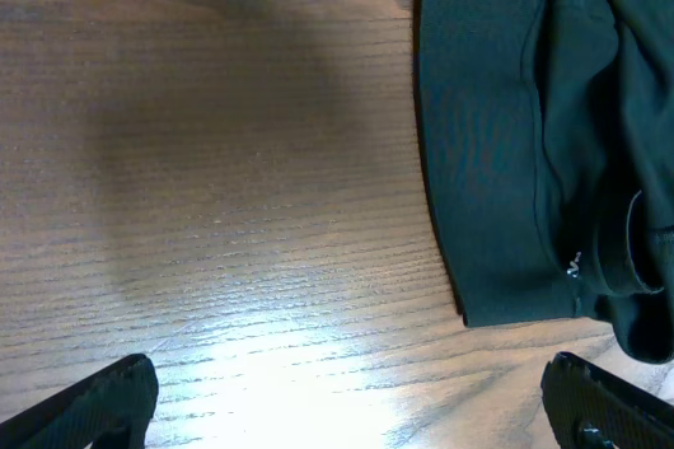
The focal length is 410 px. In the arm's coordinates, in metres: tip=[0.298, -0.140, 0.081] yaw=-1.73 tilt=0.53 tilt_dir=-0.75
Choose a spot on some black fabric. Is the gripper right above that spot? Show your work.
Black fabric: at (586, 94)
Where the gripper would land: (284, 301)
Error right in the image ≈ 0.152 m
Error up in the image ≈ 0.101 m
Image right, in the arm's axes = (cos(yaw), sin(yaw)) = (cos(-1.73), sin(-1.73)) = (-0.159, -0.987)
Image up, in the arm's axes = (-sin(yaw), cos(yaw)) = (0.987, -0.159)
Move = error right × image right + error up × image up = 0.152 × (-0.159, -0.987) + 0.101 × (0.987, -0.159) = (0.076, -0.166) m
Goal = tip + move = (0.298, -0.140) + (0.076, -0.166) = (0.374, -0.306) m
Length of the move = √(0.076² + (-0.166)²) = 0.183 m
Lined up (within 0.02 m)? 0.183 ≥ 0.02, so no
